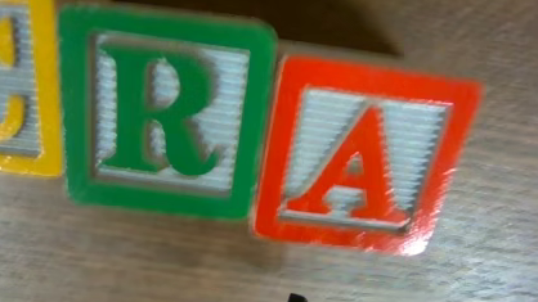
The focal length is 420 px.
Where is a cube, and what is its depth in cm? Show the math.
Pixel: (166, 72)
Endpoints: (65, 100), (264, 123)
Apparent size = sqrt((264 - 65)**2 + (123 - 100)**2) = 200 px
True size ~ 3.0 cm
Distance from the camera = focal length * true size / apparent size = 420 * 3.0 / 200 = 6.3 cm
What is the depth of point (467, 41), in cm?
8.7
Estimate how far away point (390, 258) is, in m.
0.108
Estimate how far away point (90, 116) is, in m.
0.062
